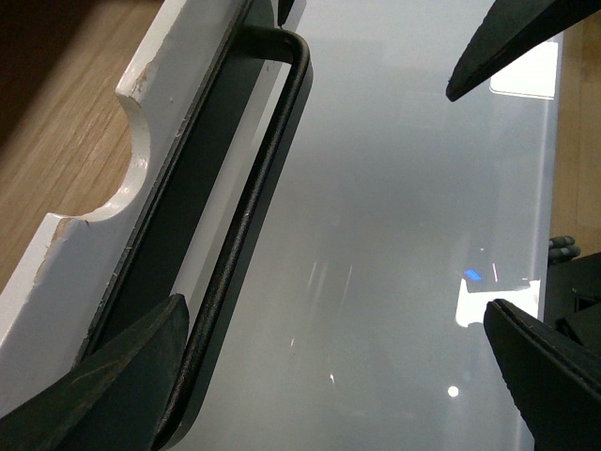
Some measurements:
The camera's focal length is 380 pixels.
1. State how much farther from the camera pixel <411, 104> is than pixel <103, 269>. Give it in mm.
Approximately 234 mm
2. Find the depth of pixel <423, 349>. Give it in mm.
Approximately 260 mm
3. What's the depth of pixel <521, 158> in this frame, in mm?
Approximately 302 mm
